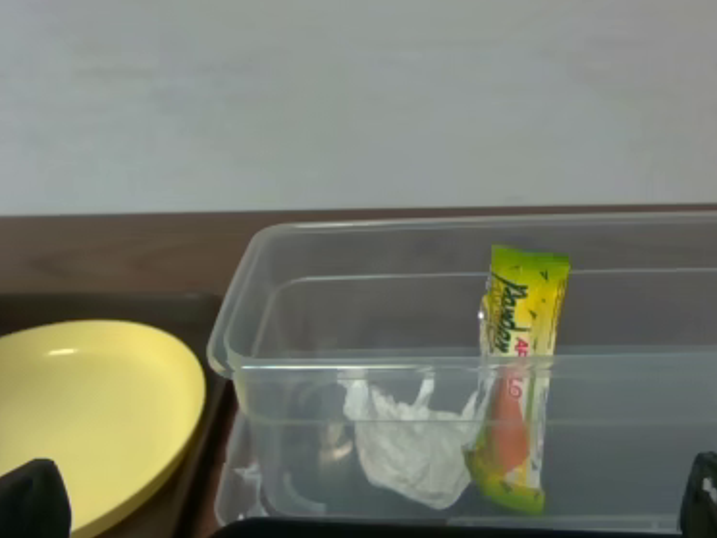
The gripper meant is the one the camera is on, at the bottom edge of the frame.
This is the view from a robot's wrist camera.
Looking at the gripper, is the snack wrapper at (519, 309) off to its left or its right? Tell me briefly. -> right
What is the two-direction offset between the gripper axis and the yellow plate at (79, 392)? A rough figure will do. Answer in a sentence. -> The gripper should go 18 centimeters to the left and 15 centimeters down.
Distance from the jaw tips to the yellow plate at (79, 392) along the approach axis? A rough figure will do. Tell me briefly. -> The yellow plate at (79, 392): 25 centimeters.
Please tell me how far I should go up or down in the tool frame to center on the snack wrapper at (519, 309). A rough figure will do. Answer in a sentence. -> Move 8 centimeters down.
